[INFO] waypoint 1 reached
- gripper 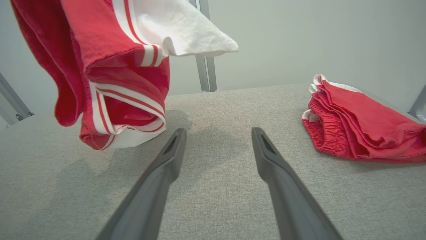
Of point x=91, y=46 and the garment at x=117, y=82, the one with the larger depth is the garment at x=117, y=82.
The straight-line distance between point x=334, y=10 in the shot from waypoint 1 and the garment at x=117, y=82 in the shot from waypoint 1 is 77.8 cm.
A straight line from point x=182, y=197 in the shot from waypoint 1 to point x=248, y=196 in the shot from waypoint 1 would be 8.3 cm long.
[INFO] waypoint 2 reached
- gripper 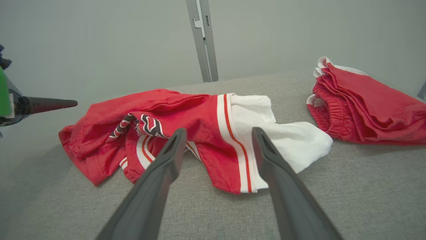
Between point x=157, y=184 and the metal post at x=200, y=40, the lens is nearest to point x=157, y=184.
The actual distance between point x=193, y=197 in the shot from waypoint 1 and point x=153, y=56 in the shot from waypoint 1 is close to 16.9 cm.
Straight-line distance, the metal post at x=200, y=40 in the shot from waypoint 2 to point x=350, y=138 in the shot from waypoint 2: 61.9 cm.
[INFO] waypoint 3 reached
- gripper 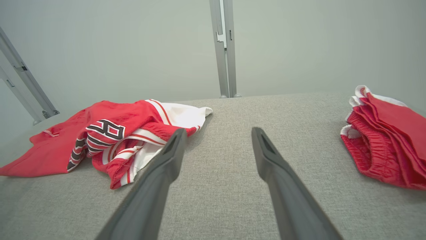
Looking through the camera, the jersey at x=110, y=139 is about 24.7 cm away.
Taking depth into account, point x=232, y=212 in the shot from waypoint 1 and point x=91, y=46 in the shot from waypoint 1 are 21.2 cm apart.
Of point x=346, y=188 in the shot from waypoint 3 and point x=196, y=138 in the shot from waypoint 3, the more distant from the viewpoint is point x=196, y=138 in the shot from waypoint 3.
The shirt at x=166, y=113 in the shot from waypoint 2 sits 23.9 cm from the camera.
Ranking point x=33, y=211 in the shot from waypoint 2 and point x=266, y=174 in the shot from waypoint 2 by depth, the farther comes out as point x=33, y=211 in the shot from waypoint 2.
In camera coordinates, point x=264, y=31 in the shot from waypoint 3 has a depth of 60.3 cm.
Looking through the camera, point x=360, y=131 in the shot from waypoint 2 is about 20.3 cm away.
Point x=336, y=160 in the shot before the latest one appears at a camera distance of 20.5 cm.
